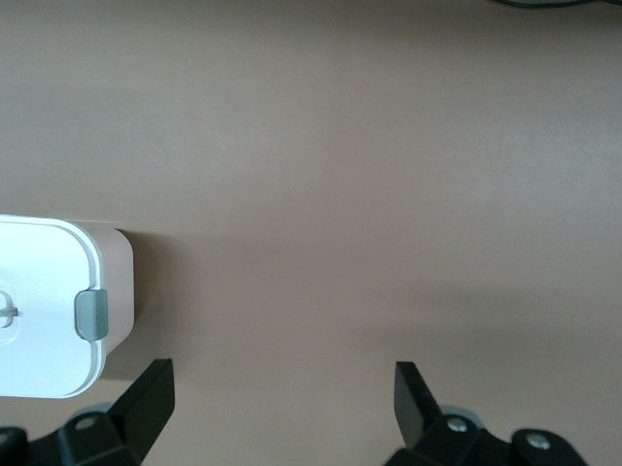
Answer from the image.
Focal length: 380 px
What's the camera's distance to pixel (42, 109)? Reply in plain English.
Along the camera's viewing axis, pixel (42, 109) is 59.8 centimeters out.
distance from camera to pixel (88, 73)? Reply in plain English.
Seen from the camera, pixel (88, 73) lies at a depth of 59.0 centimeters.
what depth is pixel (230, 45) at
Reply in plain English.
Relative to the camera, pixel (230, 45) sits at a depth of 57.9 centimeters.
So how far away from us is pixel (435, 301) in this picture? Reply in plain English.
The range from the camera to pixel (435, 301) is 60.7 centimeters.
